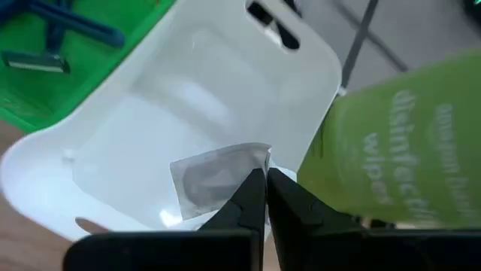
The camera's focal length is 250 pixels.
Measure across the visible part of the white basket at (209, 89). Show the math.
Actual size ~ 20.6 cm
Edges: (65, 236), (306, 24)
Size in the image = sqrt((306 - 65)**2 + (236 - 24)**2) = 321 px
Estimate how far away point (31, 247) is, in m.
0.167
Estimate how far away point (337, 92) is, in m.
0.195
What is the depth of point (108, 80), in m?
0.150
